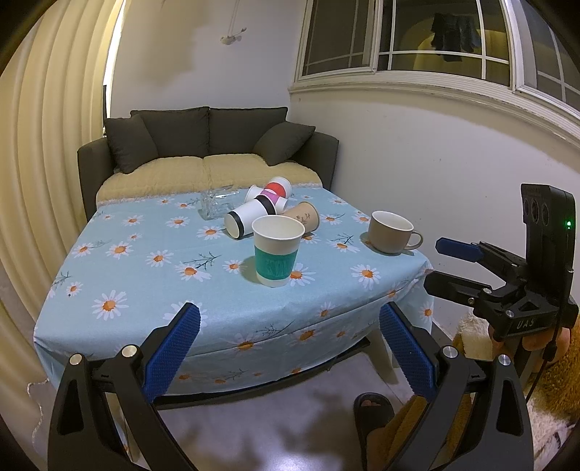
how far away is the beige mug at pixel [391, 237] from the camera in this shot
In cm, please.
43.6

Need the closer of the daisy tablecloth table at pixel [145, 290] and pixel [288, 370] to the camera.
daisy tablecloth table at pixel [145, 290]

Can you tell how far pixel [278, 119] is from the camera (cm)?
137.1

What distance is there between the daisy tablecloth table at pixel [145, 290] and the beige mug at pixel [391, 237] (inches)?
18.4

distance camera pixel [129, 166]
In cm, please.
86.4

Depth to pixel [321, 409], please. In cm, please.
51.3

